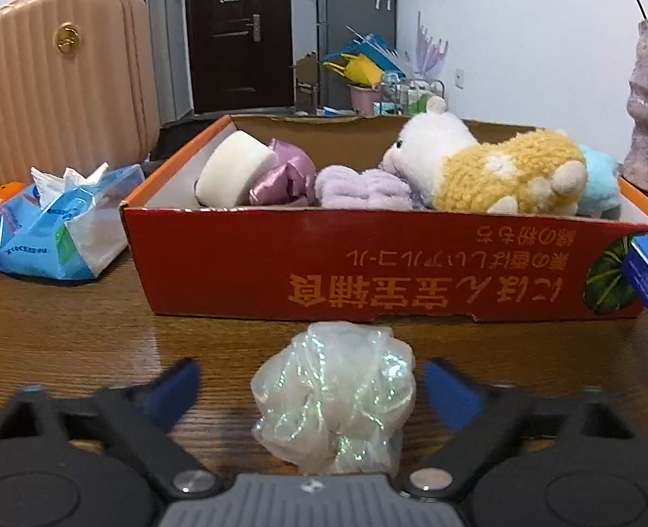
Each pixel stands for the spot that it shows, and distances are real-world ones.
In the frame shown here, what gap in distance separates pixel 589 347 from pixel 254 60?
4611 millimetres

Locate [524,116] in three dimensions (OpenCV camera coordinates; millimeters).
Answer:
(656, -476, 1147)

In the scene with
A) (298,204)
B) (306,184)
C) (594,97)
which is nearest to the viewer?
(298,204)

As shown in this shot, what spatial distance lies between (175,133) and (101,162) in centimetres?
88.0

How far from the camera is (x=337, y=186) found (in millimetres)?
238

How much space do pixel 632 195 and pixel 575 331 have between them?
0.369 feet

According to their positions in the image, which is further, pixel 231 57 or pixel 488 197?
pixel 231 57

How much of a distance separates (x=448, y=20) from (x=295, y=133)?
1.721 metres

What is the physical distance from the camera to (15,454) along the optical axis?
0.053m

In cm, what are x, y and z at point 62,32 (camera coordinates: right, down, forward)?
(-24.6, -21.9, 27.9)

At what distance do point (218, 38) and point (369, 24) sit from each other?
219.8 cm

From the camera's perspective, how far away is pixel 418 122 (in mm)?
260

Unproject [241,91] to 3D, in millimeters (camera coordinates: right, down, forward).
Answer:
(-930, -1951, 4268)

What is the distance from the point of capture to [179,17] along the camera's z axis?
3547 mm

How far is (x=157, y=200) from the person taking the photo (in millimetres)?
222

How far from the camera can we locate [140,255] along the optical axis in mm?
205

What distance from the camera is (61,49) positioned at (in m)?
0.287

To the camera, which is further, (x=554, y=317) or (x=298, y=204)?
(x=298, y=204)

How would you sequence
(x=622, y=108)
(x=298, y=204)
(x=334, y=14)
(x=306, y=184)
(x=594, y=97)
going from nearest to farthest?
1. (x=298, y=204)
2. (x=306, y=184)
3. (x=622, y=108)
4. (x=594, y=97)
5. (x=334, y=14)

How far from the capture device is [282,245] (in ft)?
0.644

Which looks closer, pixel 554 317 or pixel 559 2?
pixel 554 317

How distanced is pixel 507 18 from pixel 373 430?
1.482 m

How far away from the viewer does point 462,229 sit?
18.6 cm
